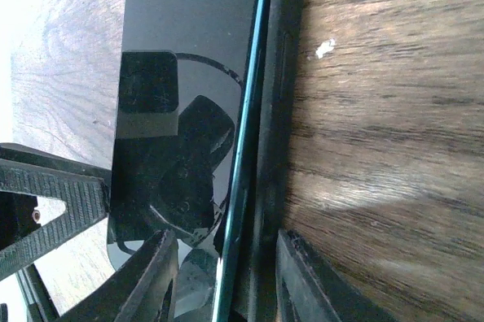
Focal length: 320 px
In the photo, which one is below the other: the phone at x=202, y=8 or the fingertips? the fingertips
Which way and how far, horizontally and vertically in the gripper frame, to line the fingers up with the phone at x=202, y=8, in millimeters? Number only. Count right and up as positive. [-9, 65]
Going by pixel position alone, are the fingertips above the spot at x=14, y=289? yes
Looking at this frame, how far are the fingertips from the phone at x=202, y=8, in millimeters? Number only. 81
